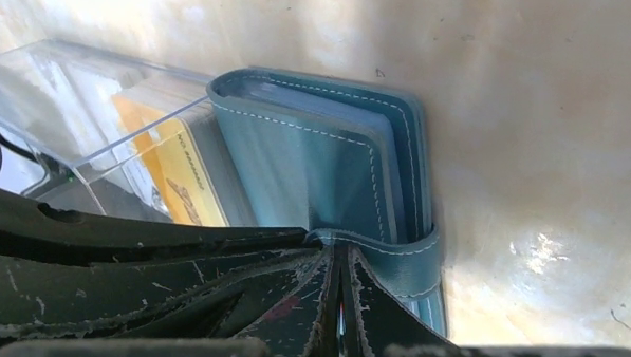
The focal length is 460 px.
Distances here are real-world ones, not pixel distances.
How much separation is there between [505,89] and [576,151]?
2.0 cm

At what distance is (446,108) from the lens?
111 mm

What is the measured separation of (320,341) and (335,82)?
7.8 cm

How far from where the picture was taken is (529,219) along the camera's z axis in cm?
11.1

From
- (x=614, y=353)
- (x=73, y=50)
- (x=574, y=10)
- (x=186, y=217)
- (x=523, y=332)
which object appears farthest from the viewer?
(x=73, y=50)

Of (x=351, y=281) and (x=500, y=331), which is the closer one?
(x=351, y=281)

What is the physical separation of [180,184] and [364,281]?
0.111 meters

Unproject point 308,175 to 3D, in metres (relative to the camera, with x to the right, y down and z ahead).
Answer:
(-0.002, -0.001, 0.139)

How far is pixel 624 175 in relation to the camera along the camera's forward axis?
8.8 cm

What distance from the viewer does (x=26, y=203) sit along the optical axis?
0.101 meters

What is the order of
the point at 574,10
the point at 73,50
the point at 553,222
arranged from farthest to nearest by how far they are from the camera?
the point at 73,50 → the point at 553,222 → the point at 574,10

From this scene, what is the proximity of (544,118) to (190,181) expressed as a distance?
132 millimetres

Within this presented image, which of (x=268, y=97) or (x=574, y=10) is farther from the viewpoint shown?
(x=268, y=97)

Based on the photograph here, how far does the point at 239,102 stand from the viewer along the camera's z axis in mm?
144

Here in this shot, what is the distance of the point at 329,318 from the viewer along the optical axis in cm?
8.7

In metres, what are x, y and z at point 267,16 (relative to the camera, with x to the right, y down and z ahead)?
(-0.014, -0.049, 0.140)

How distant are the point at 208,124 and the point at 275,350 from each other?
0.349ft

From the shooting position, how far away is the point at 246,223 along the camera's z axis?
0.183m

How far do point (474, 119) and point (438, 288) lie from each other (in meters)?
0.064

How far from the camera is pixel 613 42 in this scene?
7.7 centimetres

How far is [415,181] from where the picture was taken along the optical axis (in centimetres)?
12.3

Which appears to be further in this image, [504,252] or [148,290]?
[504,252]

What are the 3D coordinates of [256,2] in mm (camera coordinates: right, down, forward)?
(-18, -53, 141)
